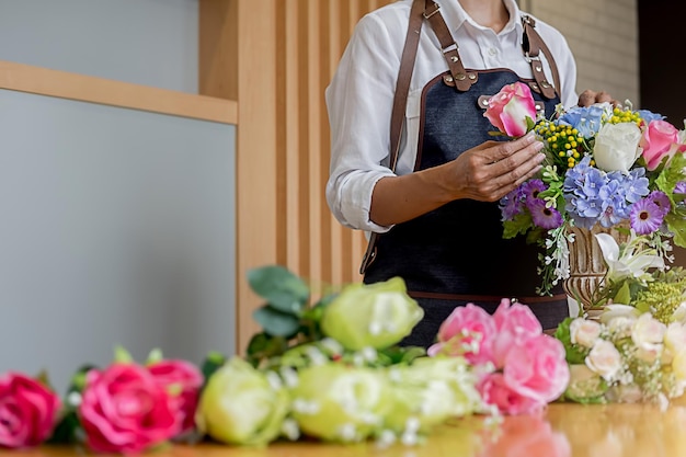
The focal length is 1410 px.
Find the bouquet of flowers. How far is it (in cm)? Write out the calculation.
Pixel: (506, 355)
Endpoints: (449, 316), (560, 395)
Apparent size = √((560 - 449)² + (395 - 316)²) = 136 px
Actual size ≈ 15.9 cm
Depth = focal length × actual size / apparent size = 1410 × 15.9 / 136 = 164.8 cm
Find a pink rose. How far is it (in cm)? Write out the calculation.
Pixel: (126, 410)
Endpoints: (82, 397), (180, 425)
Apparent size = √((180 - 82)² + (425 - 397)²) = 102 px
Actual size ≈ 10.1 cm
Depth = focal length × actual size / apparent size = 1410 × 10.1 / 102 = 139.6 cm
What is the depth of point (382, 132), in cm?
239.5
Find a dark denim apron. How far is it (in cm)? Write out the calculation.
Pixel: (462, 227)
Endpoints: (434, 339), (447, 73)
Apparent size = √((447 - 434)² + (339 - 73)²) = 266 px
Actual size ≈ 45.0 cm
Depth = focal length × actual size / apparent size = 1410 × 45.0 / 266 = 238.5 cm
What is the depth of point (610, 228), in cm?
206.5
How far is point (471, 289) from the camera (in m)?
2.379
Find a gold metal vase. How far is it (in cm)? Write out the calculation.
Pixel: (587, 265)
Endpoints: (584, 310), (596, 224)
Apparent size = √((596 - 584)² + (310 - 224)²) = 87 px
Actual size ≈ 12.8 cm
Depth = focal length × actual size / apparent size = 1410 × 12.8 / 87 = 207.4 cm
